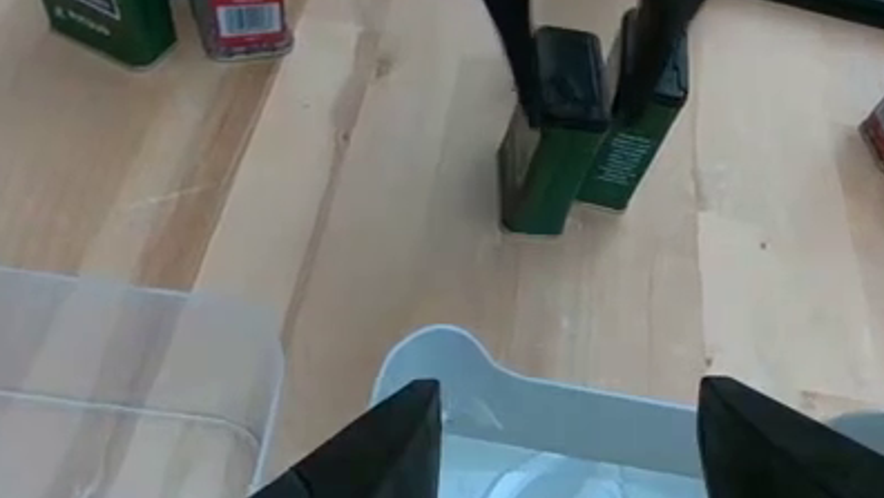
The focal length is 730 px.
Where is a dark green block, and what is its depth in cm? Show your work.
Location: (545, 155)
Endpoints: (525, 232), (585, 31)
Apparent span = √((585 − 525)² + (232 − 31)²) = 210 px
True span ≈ 9.6 cm
Distance = focal length × true span ÷ apparent span = 730 × 9.6 ÷ 210 = 33.4 cm
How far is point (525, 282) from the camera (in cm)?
34.5
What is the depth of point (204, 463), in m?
0.27
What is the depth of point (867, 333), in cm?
36.9
